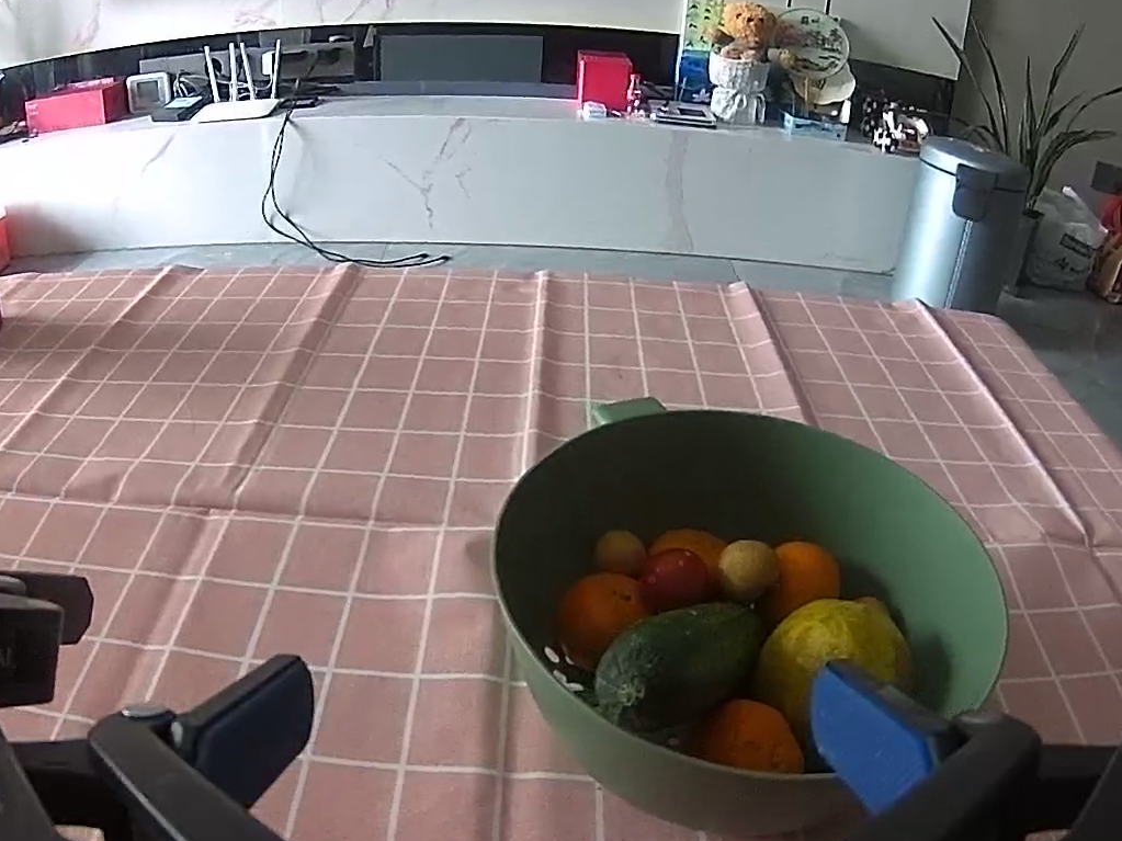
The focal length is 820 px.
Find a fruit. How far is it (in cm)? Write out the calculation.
Pixel: (678, 663)
Edge pixels: (665, 612), (694, 721)
Apparent size = sqrt((694 - 665)^2 + (721 - 612)^2) = 113 px
True size: about 3.4 cm
Distance from the camera = focal length * true size / apparent size = 820 * 3.4 / 113 = 24.7 cm
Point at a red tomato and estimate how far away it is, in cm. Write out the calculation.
Pixel: (678, 580)
Edge pixels: (640, 586), (710, 570)
Apparent size = sqrt((710 - 640)^2 + (586 - 570)^2) = 72 px
True size: about 2.9 cm
Distance from the camera = focal length * true size / apparent size = 820 * 2.9 / 72 = 33.0 cm
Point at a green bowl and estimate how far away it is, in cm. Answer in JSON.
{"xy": [733, 476], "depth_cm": 37.0}
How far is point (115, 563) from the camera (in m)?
0.371
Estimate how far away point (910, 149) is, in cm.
171.6
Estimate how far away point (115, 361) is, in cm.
53.7
